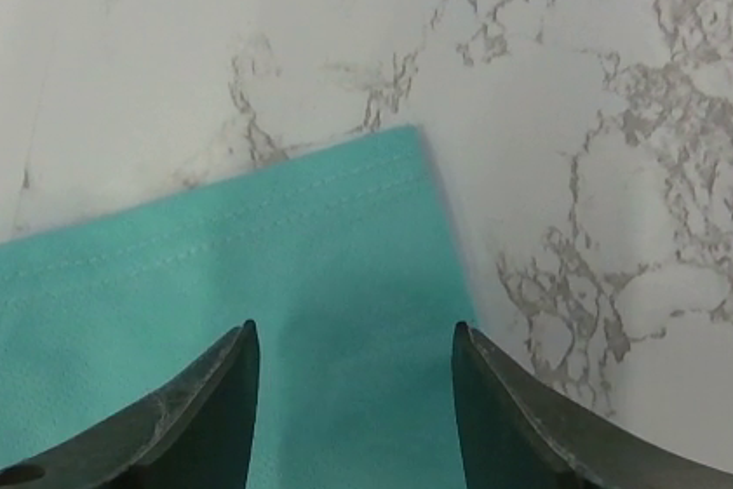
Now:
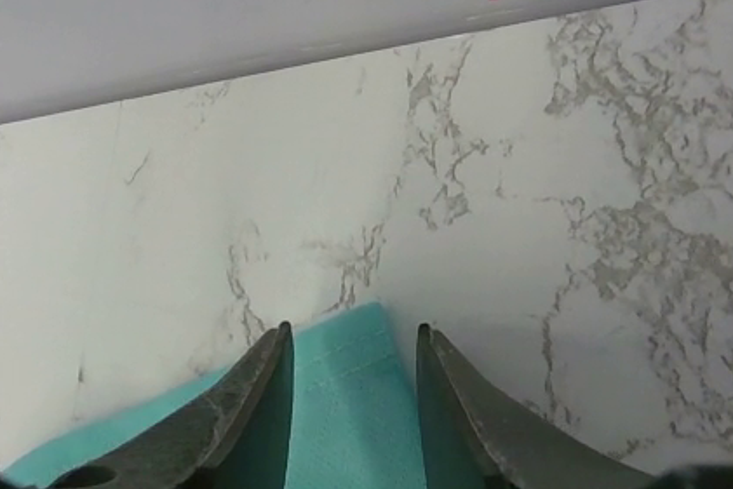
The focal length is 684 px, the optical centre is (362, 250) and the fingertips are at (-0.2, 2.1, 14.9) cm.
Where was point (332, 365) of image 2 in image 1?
[353, 184]
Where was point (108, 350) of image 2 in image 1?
[65, 157]
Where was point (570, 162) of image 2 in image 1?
[609, 20]
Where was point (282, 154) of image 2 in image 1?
out of view
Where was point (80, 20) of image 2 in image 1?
out of view
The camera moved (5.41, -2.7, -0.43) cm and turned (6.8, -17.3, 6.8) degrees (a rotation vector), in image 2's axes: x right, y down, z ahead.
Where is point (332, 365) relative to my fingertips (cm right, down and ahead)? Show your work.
In image 1: (353, 184)
Lens distortion: small
Corrected for the turn = (353, 184) rotated by (-6.8, 17.3, -6.8) degrees = (561, 254)
Parallax in x = 561 - 332 = 229 px
Pixels from centre = 561 - 362 = 199 px
Depth = (focal length * move right - pixels from centre * move ahead) / parallax = (684 * 5.41 - 199 * (-0.43)) / 229 = (3700.44 - (-85.57)) / 229 = 3786.01 / 229 = 16.5 cm
Right of the camera = (x - centre x) * depth / focal length = (332 - 362) * 16.5 / 684 = -0.7 cm
Down from the camera = (y - centre y) * depth / focal length = (365 - 250) * 16.5 / 684 = 2.8 cm
From the fingertips = (right, down, depth) - fingertips = (-0.7, 2.8, 16.5) - (-0.2, 2.1, 14.9) = (-0.5, 0.7, 1.6) cm
Would closing now pinch that exact spot? maybe
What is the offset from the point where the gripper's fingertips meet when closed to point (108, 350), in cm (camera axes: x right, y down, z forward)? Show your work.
In image 1: (65, 157)
Lens distortion: small
Corrected for the turn = (65, 157) rotated by (-6.8, 17.3, -6.8) degrees = (286, 264)
Parallax in x = 286 - 108 = 178 px
Pixels from centre = 286 - 362 = -76 px
Depth = (focal length * move right - pixels from centre * move ahead) / parallax = (684 * 5.41 - (-76) * (-0.43)) / 178 = (3700.44 - 32.68) / 178 = 3667.76 / 178 = 20.6 cm
Right of the camera = (x - centre x) * depth / focal length = (108 - 362) * 20.6 / 684 = -7.6 cm
Down from the camera = (y - centre y) * depth / focal length = (350 - 250) * 20.6 / 684 = 3.0 cm
From the fingertips = (right, down, depth) - fingertips = (-7.6, 3.0, 20.6) - (-0.2, 2.1, 14.9) = (-7.4, 0.9, 5.7) cm
Would closing now pinch that exact spot? no
